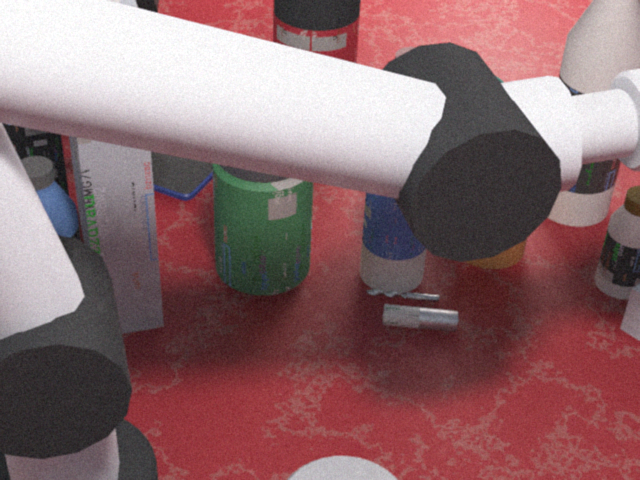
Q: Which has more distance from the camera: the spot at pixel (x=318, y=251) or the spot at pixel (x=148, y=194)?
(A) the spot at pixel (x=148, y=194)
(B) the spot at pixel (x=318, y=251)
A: B
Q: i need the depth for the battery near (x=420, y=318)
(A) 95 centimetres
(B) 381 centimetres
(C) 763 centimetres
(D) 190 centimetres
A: A
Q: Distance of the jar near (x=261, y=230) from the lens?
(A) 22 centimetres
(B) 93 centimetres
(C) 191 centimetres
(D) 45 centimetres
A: B
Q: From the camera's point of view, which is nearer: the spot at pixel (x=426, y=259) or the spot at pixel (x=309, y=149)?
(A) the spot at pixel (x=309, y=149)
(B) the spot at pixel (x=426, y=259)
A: A
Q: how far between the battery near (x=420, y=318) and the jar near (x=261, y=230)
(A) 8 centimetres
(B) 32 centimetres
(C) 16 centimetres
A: C
